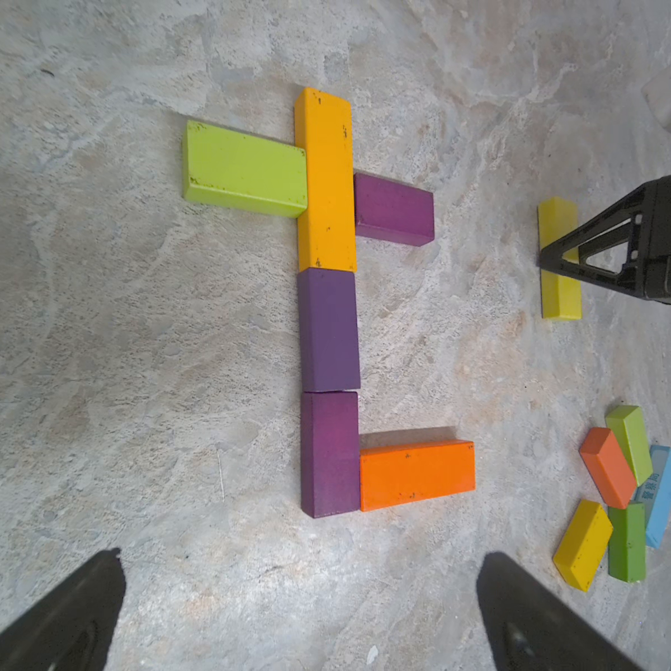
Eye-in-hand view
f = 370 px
The distance of the orange block located at (x=405, y=473) from the dark purple block located at (x=394, y=208) is about 143 mm.
Taking its longest dimension, the rectangular yellow block located at (x=324, y=113) measures about 89 mm.
The rectangular yellow block located at (x=324, y=113) appears at a camera distance of 199 mm.
